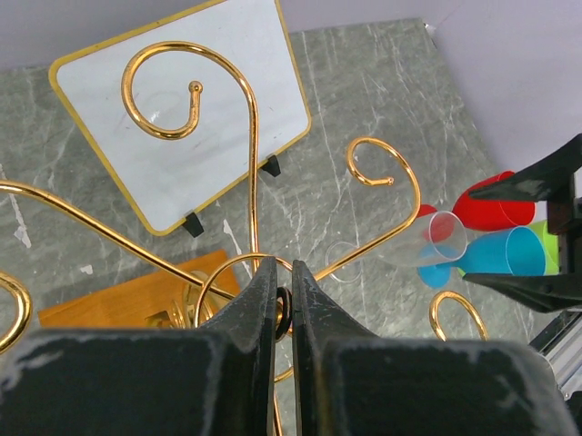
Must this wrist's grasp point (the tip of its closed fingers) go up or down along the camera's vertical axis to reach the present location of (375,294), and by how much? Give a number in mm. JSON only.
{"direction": "down", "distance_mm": 99}

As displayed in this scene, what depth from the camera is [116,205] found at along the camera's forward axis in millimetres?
446

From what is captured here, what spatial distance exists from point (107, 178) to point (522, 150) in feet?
2.585

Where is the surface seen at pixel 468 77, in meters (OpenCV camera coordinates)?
(0.399, -0.319, 0.788)

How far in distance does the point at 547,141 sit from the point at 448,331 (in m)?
0.435

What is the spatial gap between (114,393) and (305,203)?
1.723 ft

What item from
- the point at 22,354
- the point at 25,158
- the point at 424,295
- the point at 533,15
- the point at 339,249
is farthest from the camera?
the point at 533,15

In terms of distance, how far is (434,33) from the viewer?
32.13 inches

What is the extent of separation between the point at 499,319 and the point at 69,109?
74.1 centimetres

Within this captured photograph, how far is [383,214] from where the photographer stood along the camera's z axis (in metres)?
0.608

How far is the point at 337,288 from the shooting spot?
0.540m

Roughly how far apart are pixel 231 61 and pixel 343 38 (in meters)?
0.325

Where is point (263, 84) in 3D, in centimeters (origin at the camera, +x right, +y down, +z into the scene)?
(-3.6, -18.5, 48.2)

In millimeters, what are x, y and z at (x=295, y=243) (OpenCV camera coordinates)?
(7, 35, 530)

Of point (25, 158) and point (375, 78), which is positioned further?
point (375, 78)

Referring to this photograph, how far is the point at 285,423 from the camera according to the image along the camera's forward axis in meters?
0.459

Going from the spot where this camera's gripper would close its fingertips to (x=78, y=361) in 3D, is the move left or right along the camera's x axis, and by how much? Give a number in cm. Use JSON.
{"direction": "left", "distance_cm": 2.1}

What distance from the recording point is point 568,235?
0.324 metres

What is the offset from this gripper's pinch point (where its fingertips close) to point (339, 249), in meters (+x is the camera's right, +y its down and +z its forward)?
(0.076, 0.026, 0.408)

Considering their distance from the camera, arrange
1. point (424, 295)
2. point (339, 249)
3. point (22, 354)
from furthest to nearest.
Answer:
point (424, 295), point (339, 249), point (22, 354)

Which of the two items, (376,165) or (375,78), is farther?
(375,78)

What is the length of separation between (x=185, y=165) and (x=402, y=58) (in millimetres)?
533

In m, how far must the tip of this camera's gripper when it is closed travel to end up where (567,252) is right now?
0.302

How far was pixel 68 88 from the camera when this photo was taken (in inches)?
13.01

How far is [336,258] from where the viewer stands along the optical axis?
21.71 inches

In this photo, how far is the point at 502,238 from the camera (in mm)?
474

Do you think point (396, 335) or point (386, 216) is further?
point (386, 216)
